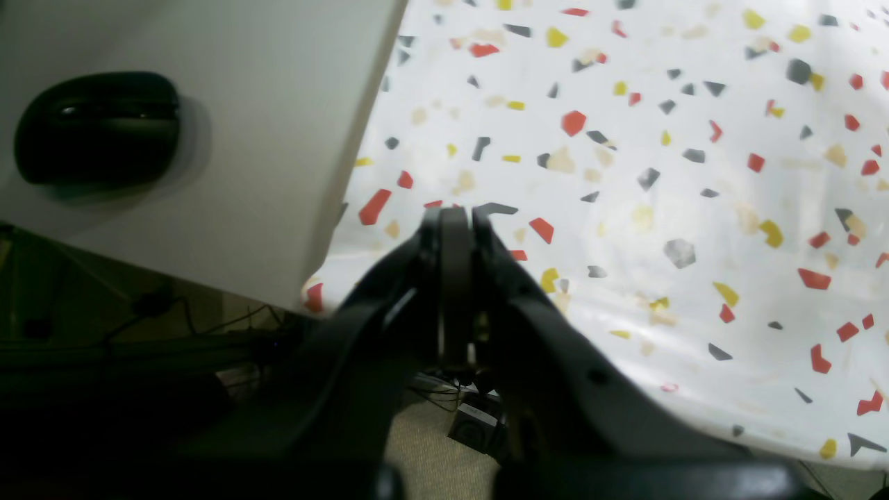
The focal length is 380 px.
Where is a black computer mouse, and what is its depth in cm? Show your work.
Location: (96, 129)
Edges: (93, 74), (102, 194)
Span in the image = sqrt((102 - 93)^2 + (194 - 74)^2) = 120 px
Real span ≈ 6.9 cm
Distance from the camera = focal length * real span / span in the image = 380 * 6.9 / 120 = 21.9 cm
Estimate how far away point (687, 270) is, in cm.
18.1
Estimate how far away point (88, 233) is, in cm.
22.4
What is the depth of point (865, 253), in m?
0.174
